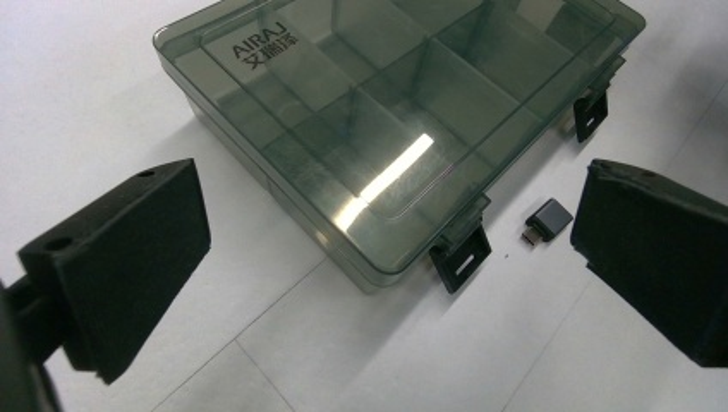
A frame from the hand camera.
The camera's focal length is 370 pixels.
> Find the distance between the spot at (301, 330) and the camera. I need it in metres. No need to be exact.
0.15 metres
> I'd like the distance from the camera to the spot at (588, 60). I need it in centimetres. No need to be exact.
17 centimetres
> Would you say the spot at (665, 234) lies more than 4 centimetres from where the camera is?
yep
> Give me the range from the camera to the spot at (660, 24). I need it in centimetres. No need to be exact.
27 centimetres
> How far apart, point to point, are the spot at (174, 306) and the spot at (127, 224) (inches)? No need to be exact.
4 inches
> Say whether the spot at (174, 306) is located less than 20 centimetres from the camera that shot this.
yep
